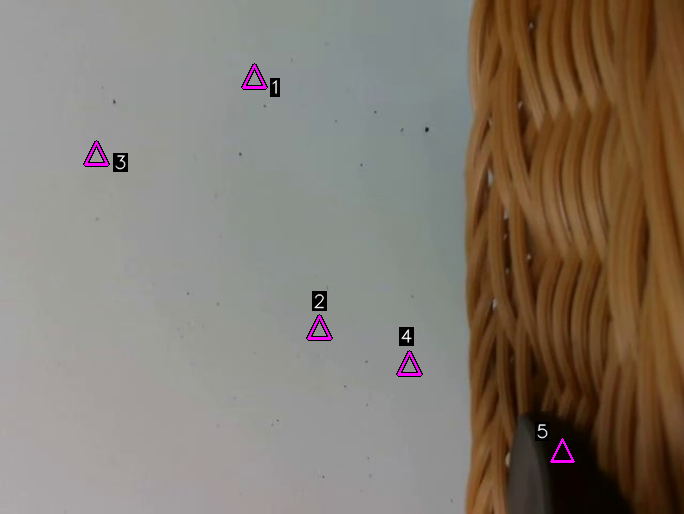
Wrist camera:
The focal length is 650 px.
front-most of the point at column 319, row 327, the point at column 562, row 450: the point at column 562, row 450
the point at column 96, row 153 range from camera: 25 cm
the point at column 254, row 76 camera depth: 27 cm
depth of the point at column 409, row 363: 29 cm
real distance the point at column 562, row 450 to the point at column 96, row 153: 21 cm
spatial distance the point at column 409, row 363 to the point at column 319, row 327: 4 cm
